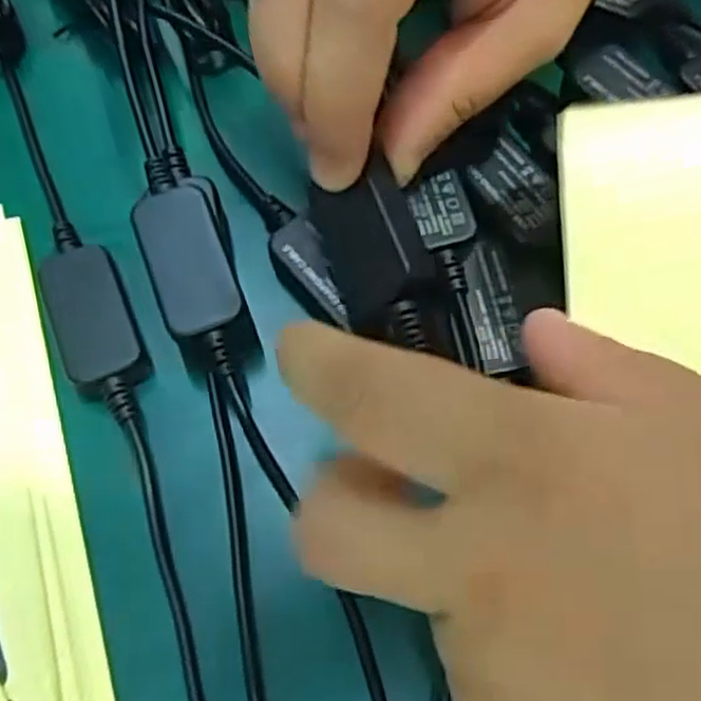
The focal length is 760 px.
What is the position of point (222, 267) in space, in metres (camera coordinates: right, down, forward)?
(-0.034, -0.022, 0.207)

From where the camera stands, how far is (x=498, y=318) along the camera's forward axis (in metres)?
0.209

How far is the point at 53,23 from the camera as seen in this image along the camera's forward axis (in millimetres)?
268

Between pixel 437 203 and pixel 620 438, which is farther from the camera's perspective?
pixel 437 203

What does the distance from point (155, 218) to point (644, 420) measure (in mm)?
142

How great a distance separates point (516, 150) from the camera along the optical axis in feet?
0.752

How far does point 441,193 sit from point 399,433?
0.103 meters

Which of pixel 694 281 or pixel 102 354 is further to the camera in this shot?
pixel 102 354

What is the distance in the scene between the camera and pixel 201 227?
210 mm

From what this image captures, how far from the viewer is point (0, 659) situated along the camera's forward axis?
181mm

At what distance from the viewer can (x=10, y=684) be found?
0.587ft

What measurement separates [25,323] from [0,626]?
8.6 cm

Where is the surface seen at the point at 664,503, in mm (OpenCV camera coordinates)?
(46, 22, 111)

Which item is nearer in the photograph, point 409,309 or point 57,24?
point 409,309

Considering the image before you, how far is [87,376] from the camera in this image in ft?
0.675

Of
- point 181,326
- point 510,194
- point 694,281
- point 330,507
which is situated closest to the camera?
point 330,507

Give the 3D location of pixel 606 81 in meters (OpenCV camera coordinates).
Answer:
(0.074, -0.077, 0.225)

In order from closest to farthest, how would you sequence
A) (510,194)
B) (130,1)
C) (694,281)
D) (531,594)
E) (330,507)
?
(531,594), (330,507), (694,281), (510,194), (130,1)

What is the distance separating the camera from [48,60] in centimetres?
26.2

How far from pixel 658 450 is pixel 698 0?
0.194 meters

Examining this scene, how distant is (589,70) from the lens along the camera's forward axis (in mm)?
227

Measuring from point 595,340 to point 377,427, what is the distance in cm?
5.7

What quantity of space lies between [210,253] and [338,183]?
44 mm
